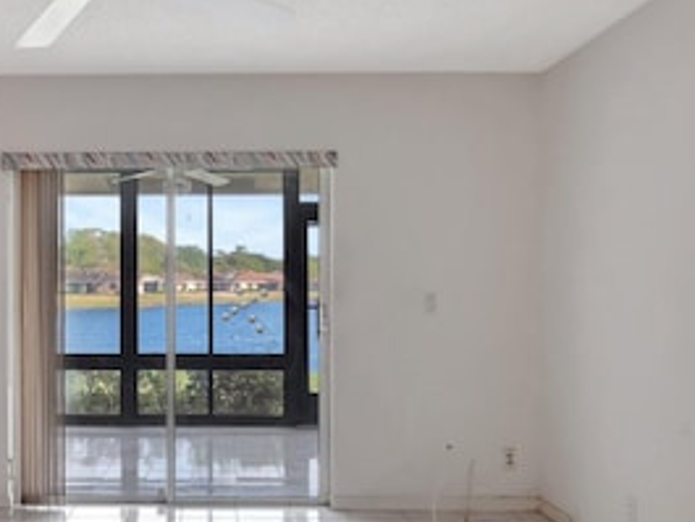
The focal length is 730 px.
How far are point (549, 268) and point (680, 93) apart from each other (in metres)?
1.34

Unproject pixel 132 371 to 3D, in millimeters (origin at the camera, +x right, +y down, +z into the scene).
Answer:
(-1305, 662, 4206)

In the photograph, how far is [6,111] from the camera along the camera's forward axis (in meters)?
4.00

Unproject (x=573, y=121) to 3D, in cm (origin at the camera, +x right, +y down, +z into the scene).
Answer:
(111, -70, 412)

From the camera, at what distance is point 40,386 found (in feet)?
13.3

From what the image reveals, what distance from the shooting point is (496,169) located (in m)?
4.46

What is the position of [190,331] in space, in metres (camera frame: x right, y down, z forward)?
(-0.96, 0.43, 4.28)

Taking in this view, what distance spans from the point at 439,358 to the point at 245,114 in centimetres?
179

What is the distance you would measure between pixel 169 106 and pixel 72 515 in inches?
94.8

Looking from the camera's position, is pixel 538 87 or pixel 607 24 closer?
pixel 607 24

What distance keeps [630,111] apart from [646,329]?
969 mm

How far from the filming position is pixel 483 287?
4416 millimetres

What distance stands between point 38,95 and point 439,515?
3.31 m

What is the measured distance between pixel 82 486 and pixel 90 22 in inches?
104

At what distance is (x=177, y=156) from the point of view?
413 centimetres

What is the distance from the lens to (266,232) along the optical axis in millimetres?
4418

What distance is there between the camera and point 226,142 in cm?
420

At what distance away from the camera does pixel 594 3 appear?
3447 mm

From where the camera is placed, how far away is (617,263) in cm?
367
